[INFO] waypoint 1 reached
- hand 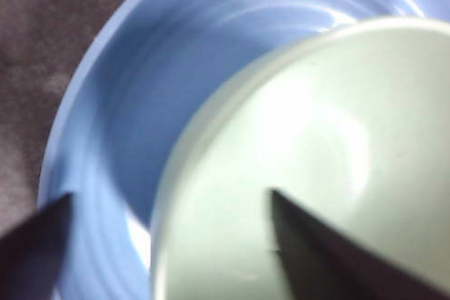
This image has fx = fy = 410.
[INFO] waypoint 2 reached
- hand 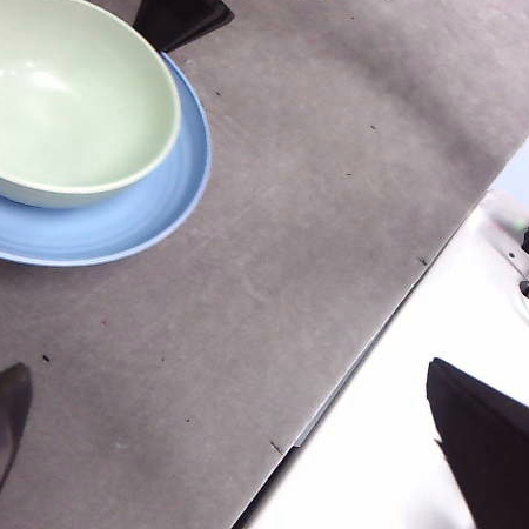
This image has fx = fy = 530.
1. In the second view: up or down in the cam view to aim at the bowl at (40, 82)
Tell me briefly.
Up, as the camera sees it.
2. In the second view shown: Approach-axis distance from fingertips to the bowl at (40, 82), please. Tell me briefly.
Something like 0.299 m.
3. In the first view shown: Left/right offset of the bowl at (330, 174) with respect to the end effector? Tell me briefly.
Estimate: 0.064 m to the right.
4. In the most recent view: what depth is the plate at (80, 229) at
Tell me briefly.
Roughly 0.366 m from the viewpoint.
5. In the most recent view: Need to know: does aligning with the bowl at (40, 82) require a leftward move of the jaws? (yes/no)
yes
